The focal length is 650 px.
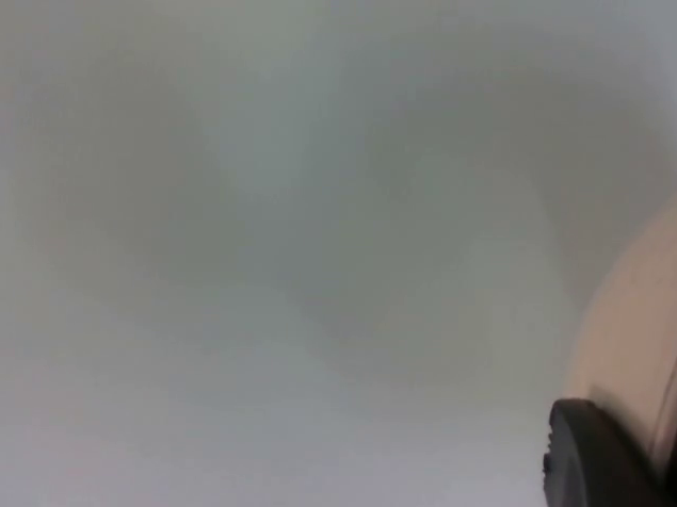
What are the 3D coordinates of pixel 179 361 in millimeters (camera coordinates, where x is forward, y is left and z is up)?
(223, 54, -37)

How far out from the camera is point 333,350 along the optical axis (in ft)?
0.748

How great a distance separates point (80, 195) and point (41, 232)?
0.058 ft

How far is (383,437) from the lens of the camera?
0.231 metres

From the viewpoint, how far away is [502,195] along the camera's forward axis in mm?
231

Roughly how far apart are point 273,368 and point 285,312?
0.065 ft

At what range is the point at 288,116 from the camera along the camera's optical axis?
0.732ft

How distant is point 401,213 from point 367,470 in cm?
9.2

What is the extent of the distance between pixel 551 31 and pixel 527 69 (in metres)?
0.016

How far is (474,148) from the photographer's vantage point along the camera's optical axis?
9.06 inches

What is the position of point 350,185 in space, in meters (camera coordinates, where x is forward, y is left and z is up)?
(0.226, -0.004, 0.023)

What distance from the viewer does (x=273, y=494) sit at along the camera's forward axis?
22.8 cm

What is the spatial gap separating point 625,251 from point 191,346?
15.7 cm

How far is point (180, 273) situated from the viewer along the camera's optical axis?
222 millimetres

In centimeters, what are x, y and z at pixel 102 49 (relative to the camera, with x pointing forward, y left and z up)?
(21.6, 7.6, 6.6)

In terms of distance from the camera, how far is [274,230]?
8.83 inches

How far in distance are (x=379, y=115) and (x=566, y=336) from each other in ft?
0.339

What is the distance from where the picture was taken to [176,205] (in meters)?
0.220
